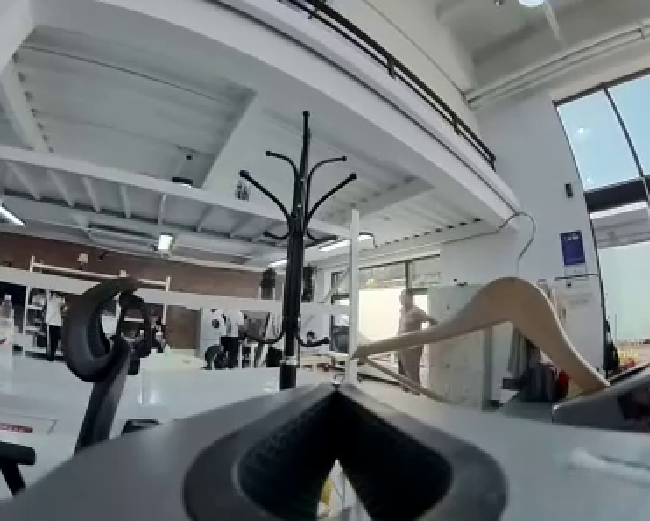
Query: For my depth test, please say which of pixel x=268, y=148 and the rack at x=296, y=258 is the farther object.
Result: pixel x=268, y=148
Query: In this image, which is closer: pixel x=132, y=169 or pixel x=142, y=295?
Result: pixel x=142, y=295
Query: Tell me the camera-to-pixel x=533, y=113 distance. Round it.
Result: ~10 ft
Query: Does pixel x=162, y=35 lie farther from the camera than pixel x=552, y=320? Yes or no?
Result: yes
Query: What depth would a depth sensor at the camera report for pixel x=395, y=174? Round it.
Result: ~9 ft
